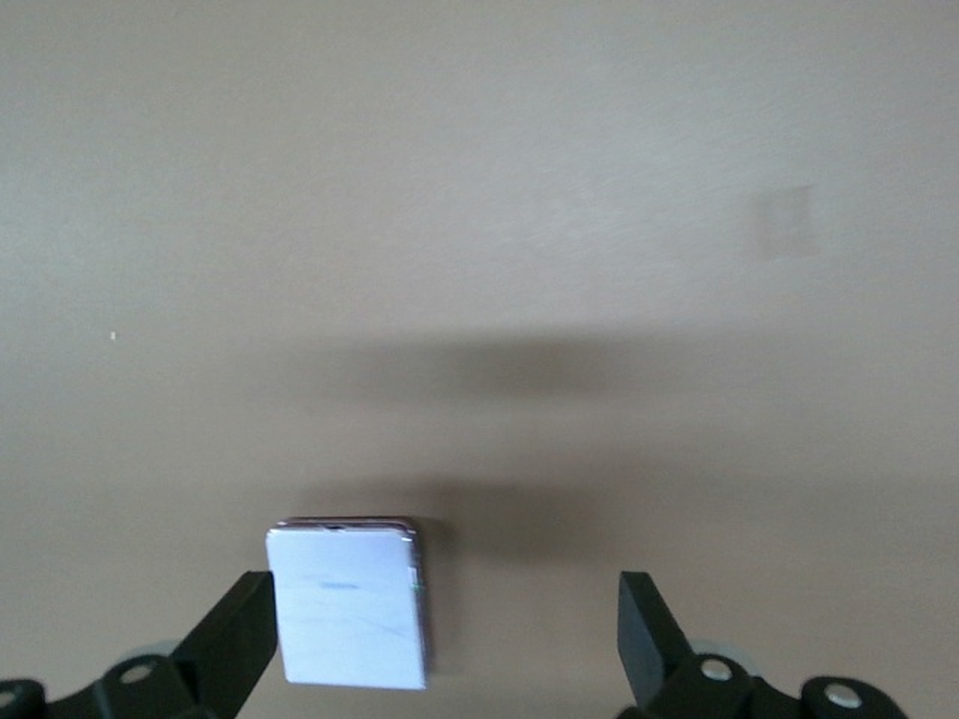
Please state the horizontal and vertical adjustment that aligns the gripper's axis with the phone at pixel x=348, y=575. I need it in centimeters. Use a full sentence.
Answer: The in-plane displacement from the gripper axis to the phone at pixel x=348, y=575 amounts to 5.6 centimeters to the left and 5.0 centimeters down.
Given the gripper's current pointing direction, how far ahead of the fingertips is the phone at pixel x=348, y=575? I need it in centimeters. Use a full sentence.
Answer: The gripper's remaining advance to be level with the phone at pixel x=348, y=575 is 11.3 centimeters.
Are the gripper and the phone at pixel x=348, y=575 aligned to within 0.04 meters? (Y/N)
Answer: N
